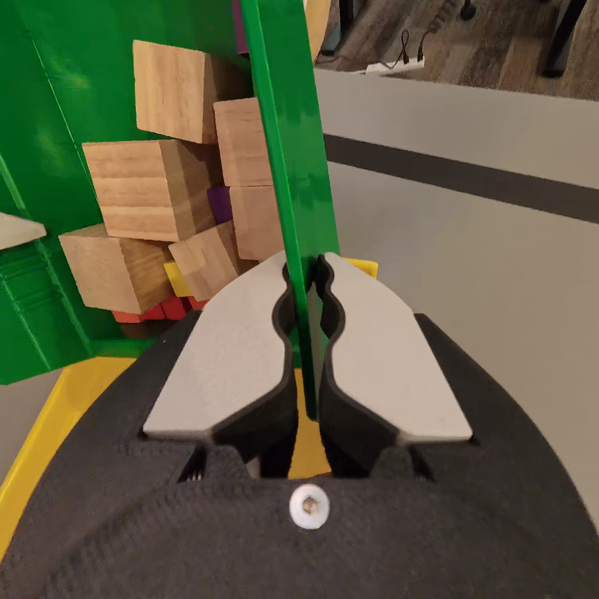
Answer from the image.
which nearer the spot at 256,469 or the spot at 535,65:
spot at 256,469
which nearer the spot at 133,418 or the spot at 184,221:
spot at 133,418
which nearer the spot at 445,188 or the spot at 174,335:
spot at 174,335
